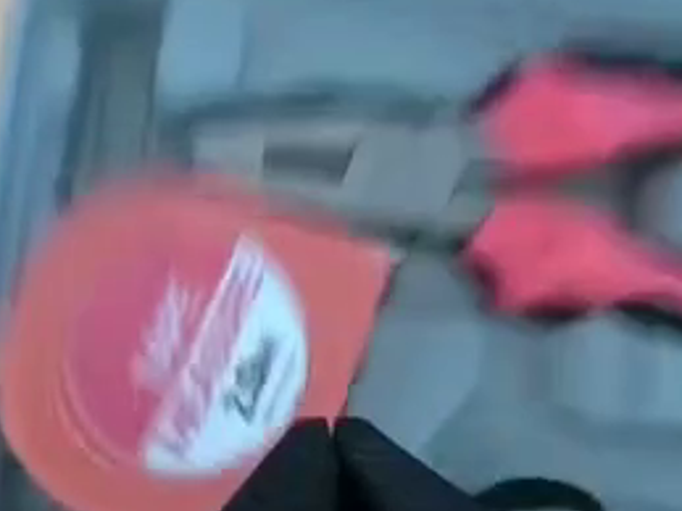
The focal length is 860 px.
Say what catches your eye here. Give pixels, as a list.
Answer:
- case (172, 48)
- round red tape measure (172, 351)

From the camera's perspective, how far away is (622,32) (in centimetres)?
17.4

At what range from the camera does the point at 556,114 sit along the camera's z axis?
0.551 ft

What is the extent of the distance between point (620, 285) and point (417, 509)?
96 millimetres

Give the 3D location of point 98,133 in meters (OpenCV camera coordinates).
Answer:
(-0.047, -0.023, 0.161)

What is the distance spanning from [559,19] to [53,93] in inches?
3.86

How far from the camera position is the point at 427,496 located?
81mm

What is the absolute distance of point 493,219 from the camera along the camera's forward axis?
16.3 centimetres

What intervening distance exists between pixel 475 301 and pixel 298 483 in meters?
0.08

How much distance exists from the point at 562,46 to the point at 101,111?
0.09m

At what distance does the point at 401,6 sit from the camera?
0.556 ft

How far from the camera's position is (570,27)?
173mm

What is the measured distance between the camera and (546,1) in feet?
0.57

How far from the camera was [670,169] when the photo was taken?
172 millimetres

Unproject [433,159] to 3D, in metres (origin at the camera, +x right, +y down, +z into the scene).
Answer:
(0.016, -0.018, 0.164)
